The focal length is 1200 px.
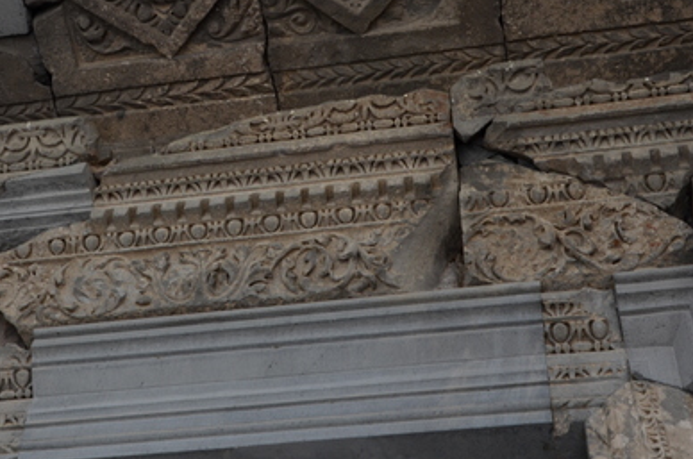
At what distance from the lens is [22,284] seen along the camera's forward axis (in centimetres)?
339

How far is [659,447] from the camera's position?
266 centimetres

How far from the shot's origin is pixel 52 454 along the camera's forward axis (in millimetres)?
2997

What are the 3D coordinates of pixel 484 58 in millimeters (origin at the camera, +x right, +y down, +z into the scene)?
(474, -588, 4160)

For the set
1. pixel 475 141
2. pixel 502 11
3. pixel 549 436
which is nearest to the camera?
pixel 549 436

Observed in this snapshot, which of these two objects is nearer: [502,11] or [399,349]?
[399,349]

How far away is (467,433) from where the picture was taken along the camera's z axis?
2.87m

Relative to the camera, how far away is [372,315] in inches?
122

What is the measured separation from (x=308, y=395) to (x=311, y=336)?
18cm

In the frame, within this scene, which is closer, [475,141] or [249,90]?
[475,141]

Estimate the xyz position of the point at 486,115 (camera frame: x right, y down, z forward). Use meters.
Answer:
(0.40, -0.32, 3.43)

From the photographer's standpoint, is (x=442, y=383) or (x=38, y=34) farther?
(x=38, y=34)

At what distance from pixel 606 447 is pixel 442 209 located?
886 millimetres

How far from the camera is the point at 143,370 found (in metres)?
3.15

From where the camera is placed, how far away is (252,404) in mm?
2999

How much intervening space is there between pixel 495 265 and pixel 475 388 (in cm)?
39

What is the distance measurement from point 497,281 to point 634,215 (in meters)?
0.41

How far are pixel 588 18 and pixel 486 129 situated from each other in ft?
2.96

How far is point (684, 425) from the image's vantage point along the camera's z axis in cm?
273

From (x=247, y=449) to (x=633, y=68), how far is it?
2.03 meters

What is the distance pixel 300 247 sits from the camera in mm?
3281

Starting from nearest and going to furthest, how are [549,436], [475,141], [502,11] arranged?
[549,436] < [475,141] < [502,11]

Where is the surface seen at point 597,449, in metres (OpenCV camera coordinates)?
(0.56, 0.49, 2.73)
